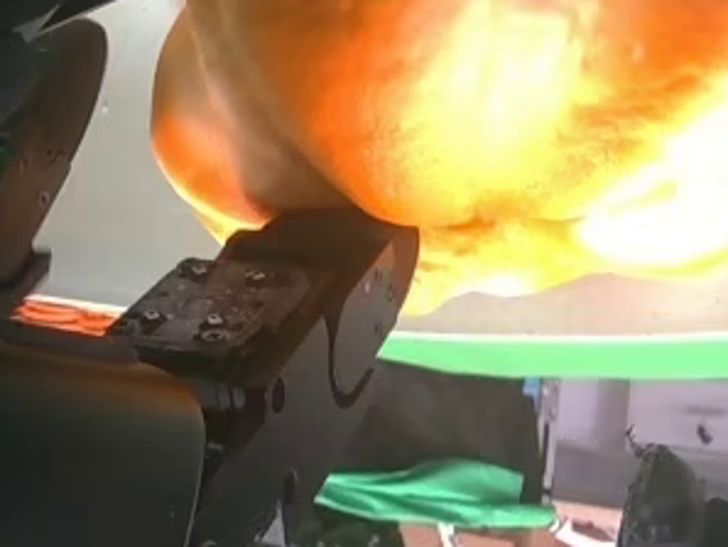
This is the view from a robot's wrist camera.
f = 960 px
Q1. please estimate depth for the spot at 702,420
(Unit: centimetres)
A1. 194.0

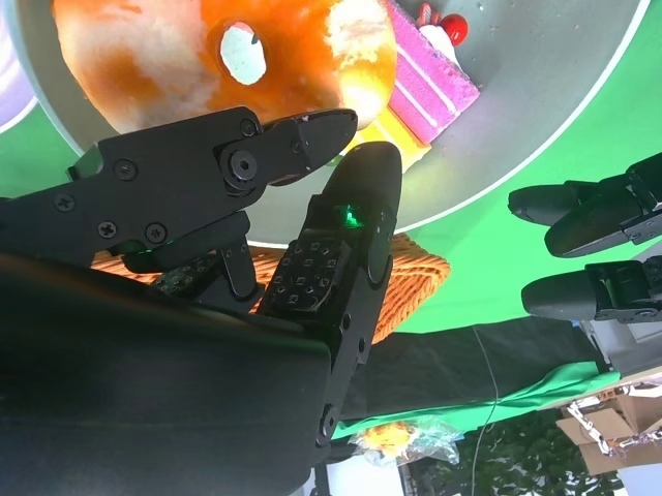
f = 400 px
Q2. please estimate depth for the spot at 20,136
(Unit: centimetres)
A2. 23.4

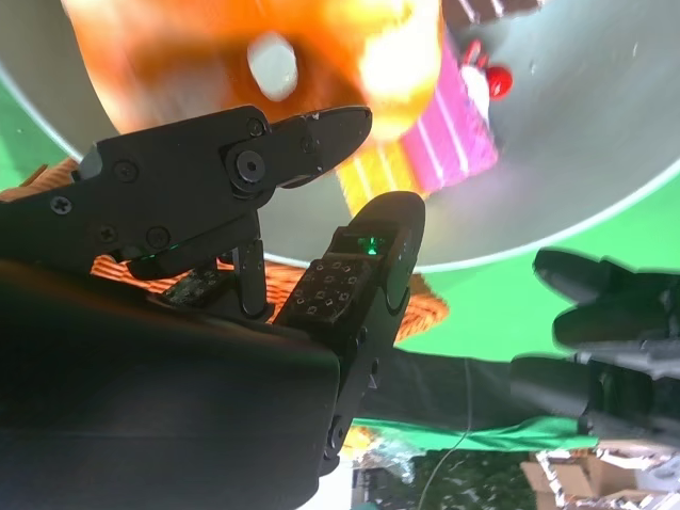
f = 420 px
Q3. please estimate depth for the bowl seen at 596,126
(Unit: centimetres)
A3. 16.2

